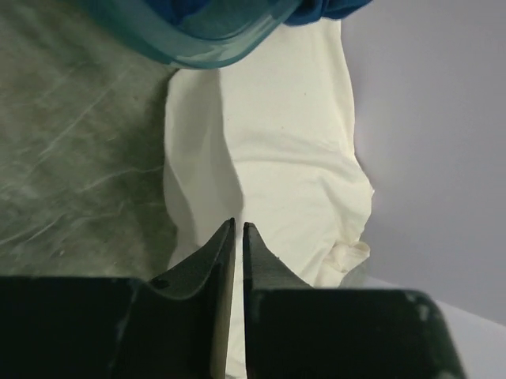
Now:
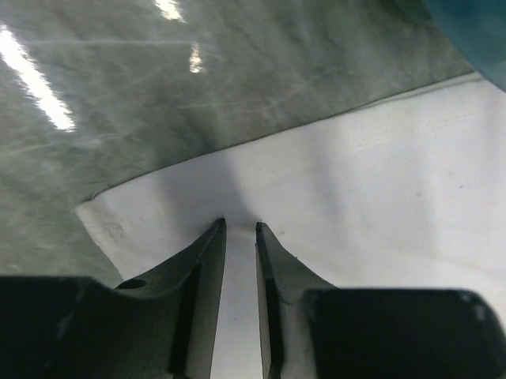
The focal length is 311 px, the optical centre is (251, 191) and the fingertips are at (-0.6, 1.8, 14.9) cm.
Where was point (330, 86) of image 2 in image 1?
[85, 74]
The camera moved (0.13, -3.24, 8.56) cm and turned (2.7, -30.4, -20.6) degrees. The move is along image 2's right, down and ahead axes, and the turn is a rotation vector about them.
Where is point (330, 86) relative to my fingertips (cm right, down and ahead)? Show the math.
Same point in image 1: (85, 74)
Lens distortion: small, but the shift is too small to rely on once the turn is undone
Depth ≈ 14.0 cm
Right of the camera = (x − centre x) × depth ÷ focal length = (330 − 251) × 14.0 ÷ 311 = 3.6 cm
Down from the camera = (y − centre y) × depth ÷ focal length = (86 − 191) × 14.0 ÷ 311 = -4.7 cm
Offset = (right, down, depth) − fingertips = (3.6, -4.7, 14.0) − (-0.6, 1.8, 14.9) = (4.2, -6.5, -0.9) cm
If I closed now, would that point be between the fingertips? no
